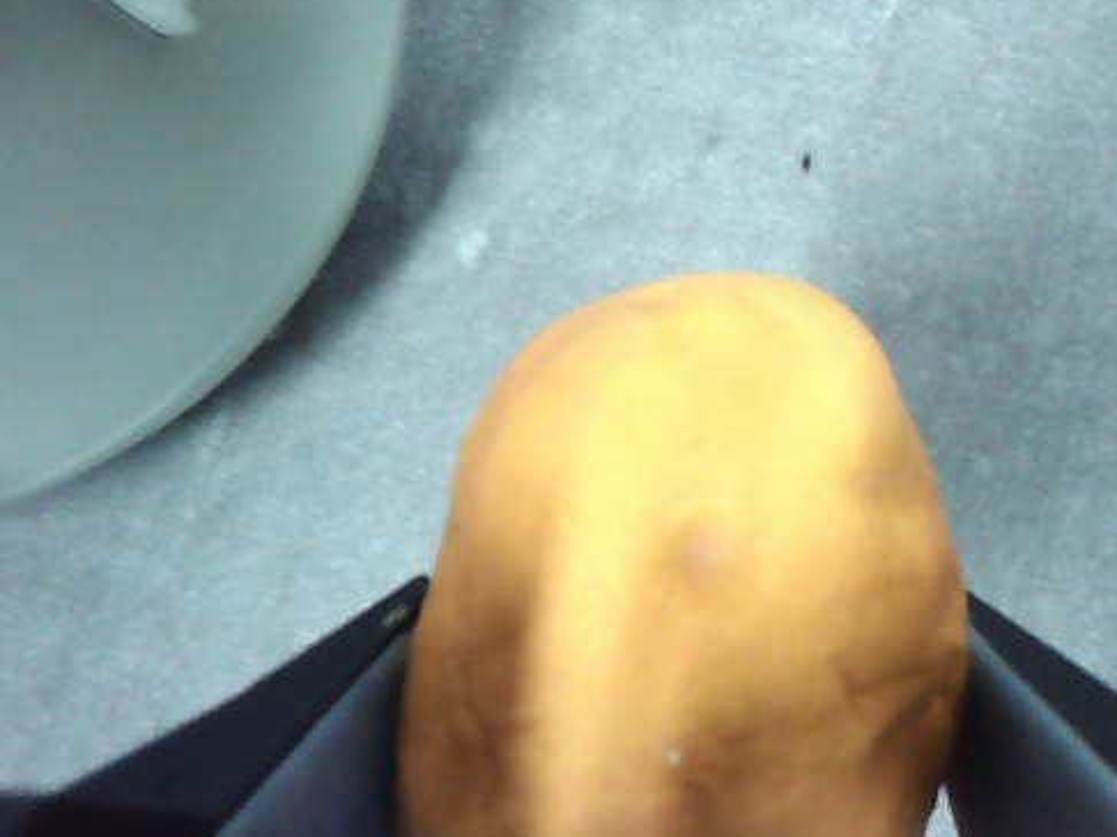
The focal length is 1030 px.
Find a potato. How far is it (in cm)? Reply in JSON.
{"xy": [686, 615], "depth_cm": 8.5}
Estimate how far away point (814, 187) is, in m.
0.255
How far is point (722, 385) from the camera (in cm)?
9.5
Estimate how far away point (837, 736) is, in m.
0.088
